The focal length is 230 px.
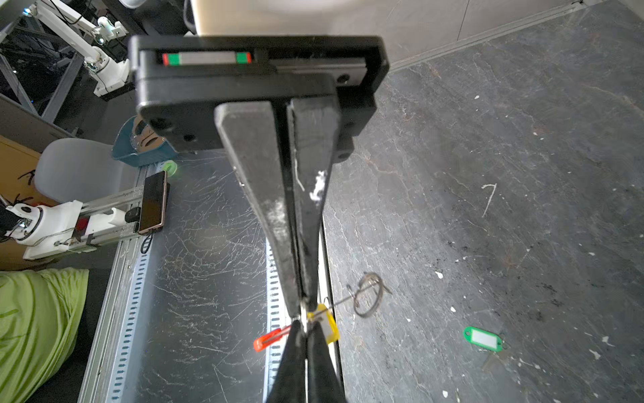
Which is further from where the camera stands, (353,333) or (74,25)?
(74,25)

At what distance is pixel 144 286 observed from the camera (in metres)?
0.558

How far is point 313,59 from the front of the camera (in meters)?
0.091

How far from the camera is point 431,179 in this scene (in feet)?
1.503

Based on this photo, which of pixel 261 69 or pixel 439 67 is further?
pixel 439 67

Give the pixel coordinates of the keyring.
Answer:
(367, 295)

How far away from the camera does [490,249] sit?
385 millimetres

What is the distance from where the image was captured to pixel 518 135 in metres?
0.442

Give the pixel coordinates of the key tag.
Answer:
(325, 326)

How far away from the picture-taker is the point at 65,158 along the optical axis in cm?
82.1

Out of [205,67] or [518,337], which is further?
[518,337]

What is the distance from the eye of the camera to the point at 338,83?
0.101 metres

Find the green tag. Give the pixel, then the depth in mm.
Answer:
(484, 339), 342 mm

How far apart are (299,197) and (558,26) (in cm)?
79.4

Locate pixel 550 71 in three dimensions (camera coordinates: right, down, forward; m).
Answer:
(0.509, -0.255, 0.472)

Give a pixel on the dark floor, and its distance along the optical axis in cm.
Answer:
(522,175), 41.4 cm

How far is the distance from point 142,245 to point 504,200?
807 mm

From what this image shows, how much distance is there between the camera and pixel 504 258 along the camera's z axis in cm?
37.5

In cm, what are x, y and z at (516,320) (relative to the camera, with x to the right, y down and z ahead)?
(31.8, 16.8, 34.2)

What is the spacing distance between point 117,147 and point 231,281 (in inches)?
23.12

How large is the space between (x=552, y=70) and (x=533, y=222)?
32.9cm
